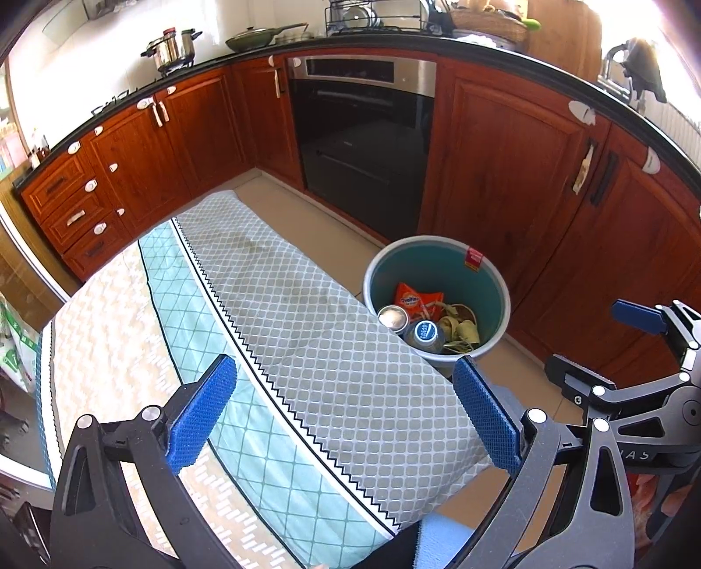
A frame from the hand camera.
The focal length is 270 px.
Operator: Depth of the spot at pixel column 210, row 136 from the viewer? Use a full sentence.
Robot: The z-distance from the camera to the spot at pixel column 210, row 136 is 108.1cm.
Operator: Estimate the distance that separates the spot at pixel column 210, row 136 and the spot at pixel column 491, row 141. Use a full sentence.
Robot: In the real scene, the spot at pixel column 210, row 136 and the spot at pixel column 491, row 141 are separated by 124.9cm, point to point.
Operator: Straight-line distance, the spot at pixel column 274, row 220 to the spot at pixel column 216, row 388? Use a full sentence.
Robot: The Euclidean distance from the spot at pixel column 274, row 220 to the spot at pixel column 216, row 388 measures 114.7cm.
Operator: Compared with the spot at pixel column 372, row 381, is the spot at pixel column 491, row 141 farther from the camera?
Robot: Yes.
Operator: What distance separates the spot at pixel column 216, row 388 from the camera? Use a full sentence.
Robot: Along the camera's viewing axis, the spot at pixel column 216, row 388 is 8.9cm out.
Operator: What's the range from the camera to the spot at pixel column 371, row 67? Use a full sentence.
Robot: From where the picture was taken, the spot at pixel column 371, row 67 is about 50.2cm away.
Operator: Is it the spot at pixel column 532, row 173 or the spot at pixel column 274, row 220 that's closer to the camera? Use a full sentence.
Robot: The spot at pixel column 532, row 173 and the spot at pixel column 274, row 220 differ in depth, and the closer of them is the spot at pixel column 532, row 173.
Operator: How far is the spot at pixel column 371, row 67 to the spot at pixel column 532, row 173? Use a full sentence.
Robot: The distance from the spot at pixel column 371, row 67 to the spot at pixel column 532, row 173 is 44.8cm.
